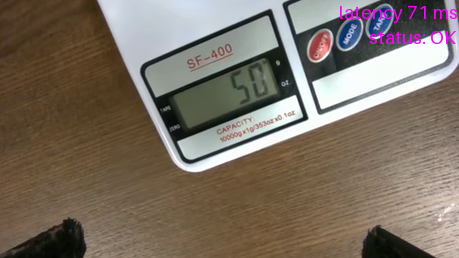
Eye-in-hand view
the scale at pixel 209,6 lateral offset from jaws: Left: 0.8 cm.
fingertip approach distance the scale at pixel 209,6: 8.0 cm.
